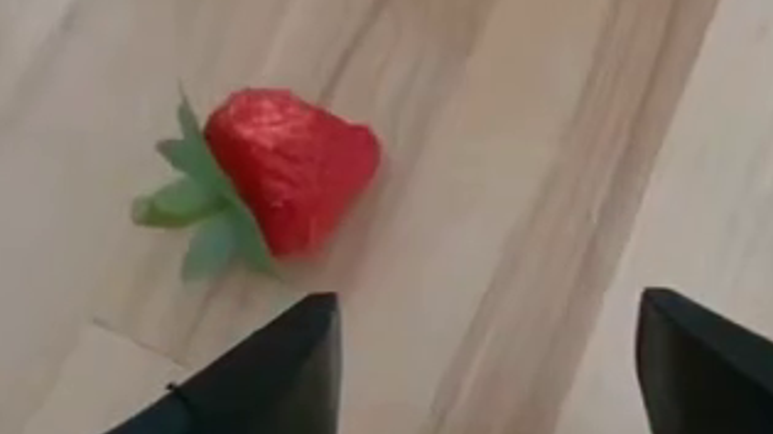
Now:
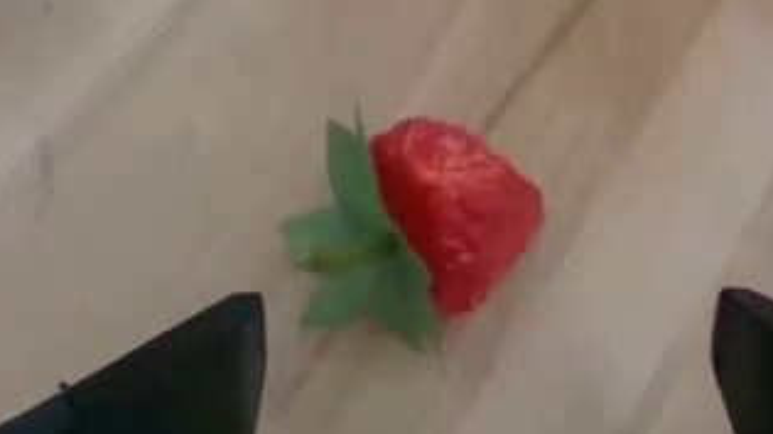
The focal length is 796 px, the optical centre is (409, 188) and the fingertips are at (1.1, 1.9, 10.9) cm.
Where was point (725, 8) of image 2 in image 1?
out of view
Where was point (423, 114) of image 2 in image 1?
[257, 83]
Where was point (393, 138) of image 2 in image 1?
[225, 109]
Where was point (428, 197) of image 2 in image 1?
[250, 153]
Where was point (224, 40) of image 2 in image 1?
[97, 53]
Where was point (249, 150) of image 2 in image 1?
[127, 143]
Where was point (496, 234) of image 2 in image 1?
[316, 173]
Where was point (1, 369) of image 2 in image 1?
out of view
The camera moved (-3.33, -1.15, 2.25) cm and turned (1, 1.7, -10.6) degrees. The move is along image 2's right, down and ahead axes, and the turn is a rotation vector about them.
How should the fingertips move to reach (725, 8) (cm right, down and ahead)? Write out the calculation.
Match in image 1: out of view, so can't triangulate
Estimated depth ≈ 16.7 cm
Right of the camera = (x - centre x) · depth / focal length = (725 - 409) · 16.7 / 796 = 6.6 cm
Down from the camera = (y - centre y) · depth / focal length = (8 - 188) · 16.7 / 796 = -3.8 cm
From the fingertips = (right, down, depth) - fingertips = (6.6, -3.8, 16.7) - (1.1, 1.9, 10.9) = (5.5, -5.7, 5.8) cm
If I closed now, would that point be between the fingertips? no
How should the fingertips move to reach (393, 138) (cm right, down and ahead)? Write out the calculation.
Match in image 1: (225, 109)
Lens distortion: small
Without the rotation = (225, 109) rotated by (-1, -1.7, 10.6) degrees = (217, 88)
Shift in x = 217 - 393 = -176 px
Pixels from centre = 217 - 409 = -192 px
Depth = (focal length · move right - pixels from centre · move ahead) / shift = (796 · (-3.33) - (-192) · 2.25) / (-176) = (-2650.68 - (-432)) / (-176) = -2218.68 / (-176) = 12.6 cm
Right of the camera = (x - centre x) · depth / focal length = (393 - 409) · 12.6 / 796 = -0.3 cm
Down from the camera = (y - centre y) · depth / focal length = (138 - 188) · 12.6 / 796 = -0.8 cm
From the fingertips = (right, down, depth) - fingertips = (-0.3, -0.8, 12.6) - (1.1, 1.9, 10.9) = (-1.4, -2.7, 1.7) cm
If I closed now, would that point be between the fingertips? no
